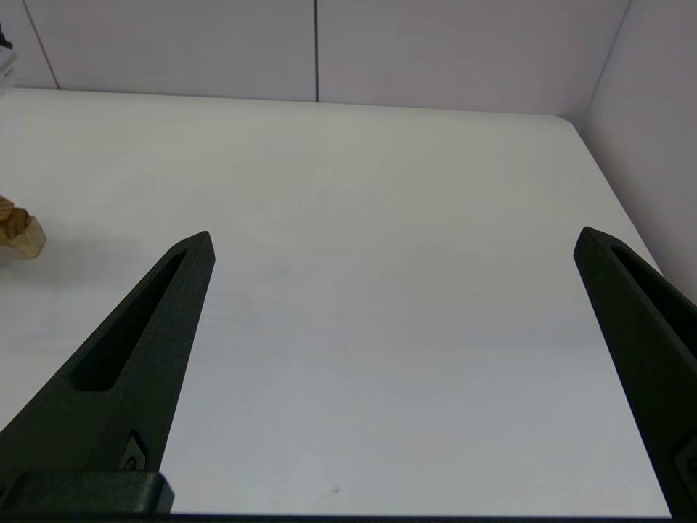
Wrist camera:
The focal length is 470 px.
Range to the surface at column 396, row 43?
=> 0.584 m.
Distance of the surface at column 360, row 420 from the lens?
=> 0.305 m.
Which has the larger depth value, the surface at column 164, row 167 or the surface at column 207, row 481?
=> The surface at column 164, row 167.
